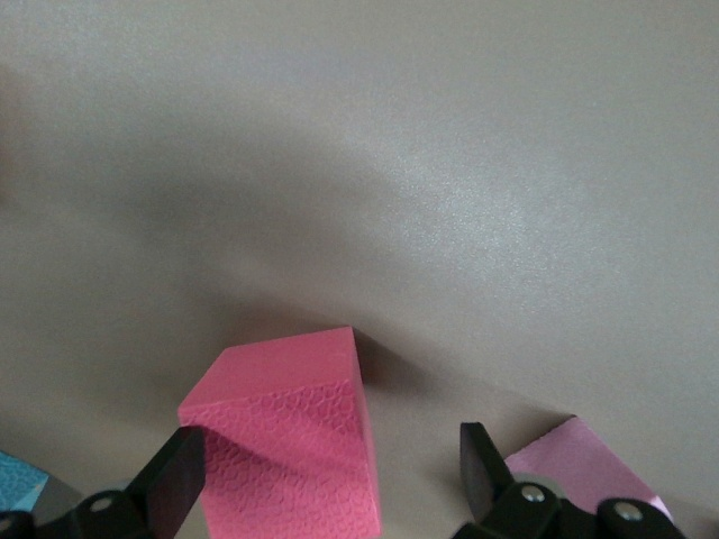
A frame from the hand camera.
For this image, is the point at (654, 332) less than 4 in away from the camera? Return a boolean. False
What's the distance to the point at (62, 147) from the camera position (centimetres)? The z-distance from the camera to the point at (62, 147) is 18.2 cm.
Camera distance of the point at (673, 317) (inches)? The depth of the point at (673, 317) is 7.8 in.
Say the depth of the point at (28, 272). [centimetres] The estimated depth of the point at (28, 272) from the camera is 19.0 cm.
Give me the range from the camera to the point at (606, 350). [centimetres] In camera coordinates, the point at (606, 350) has a depth of 20.0 cm.
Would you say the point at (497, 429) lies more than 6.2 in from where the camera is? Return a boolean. True
